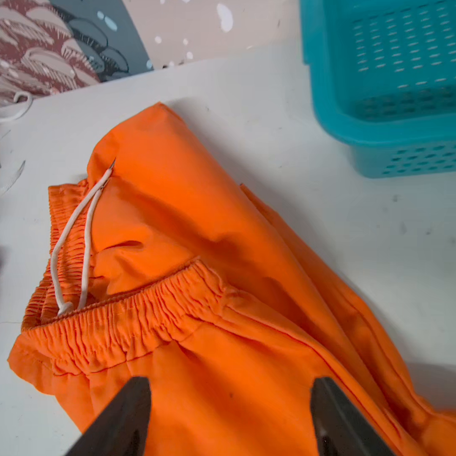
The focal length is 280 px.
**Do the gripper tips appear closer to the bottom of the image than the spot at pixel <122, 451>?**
no

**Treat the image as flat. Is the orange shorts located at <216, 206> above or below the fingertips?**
above

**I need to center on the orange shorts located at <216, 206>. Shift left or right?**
left

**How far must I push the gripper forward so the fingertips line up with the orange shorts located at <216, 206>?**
approximately 15.1 centimeters

